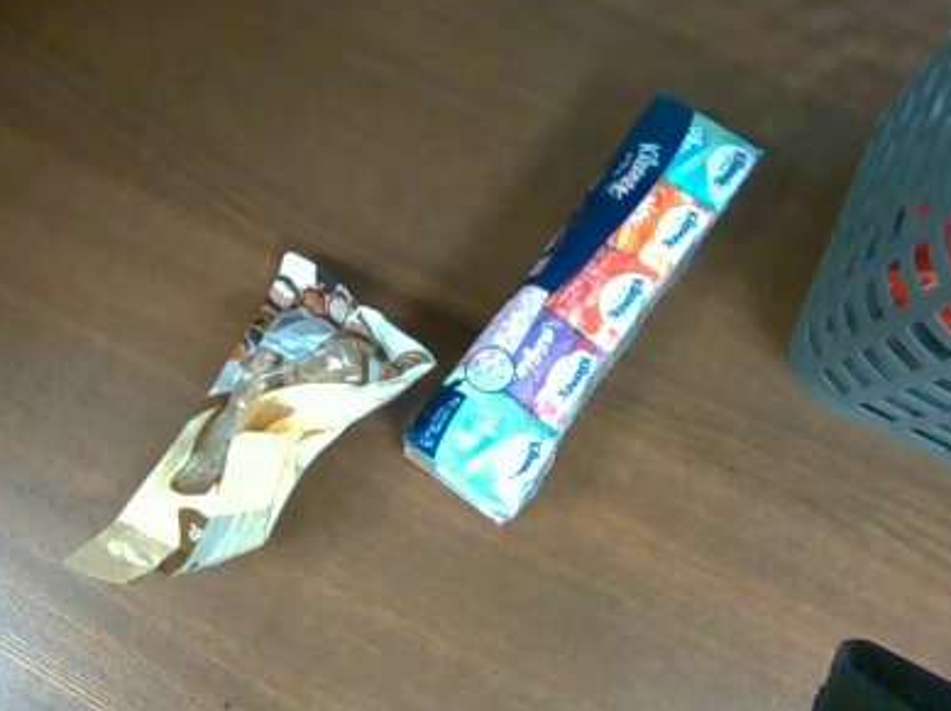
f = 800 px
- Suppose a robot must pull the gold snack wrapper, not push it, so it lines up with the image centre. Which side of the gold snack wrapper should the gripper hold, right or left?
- right
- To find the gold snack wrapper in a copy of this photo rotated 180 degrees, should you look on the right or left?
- right
